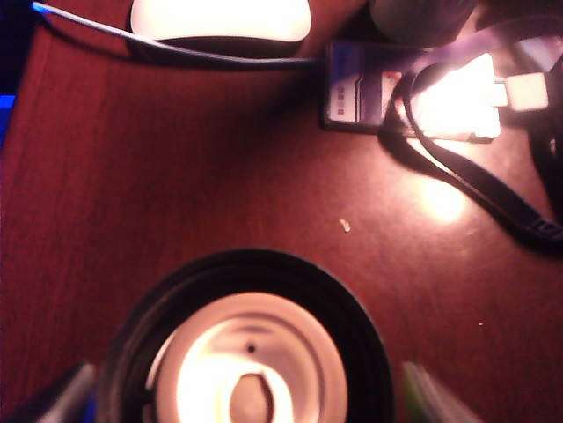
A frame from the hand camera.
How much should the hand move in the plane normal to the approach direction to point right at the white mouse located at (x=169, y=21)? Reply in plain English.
The lateral and vertical move bringing the gripper in line with the white mouse located at (x=169, y=21) is 2.7 inches to the left and 2.0 inches up.

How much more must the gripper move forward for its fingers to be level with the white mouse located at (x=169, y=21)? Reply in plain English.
Measured along the approach axis, the fingertips are short of the white mouse located at (x=169, y=21) by 8.2 inches.

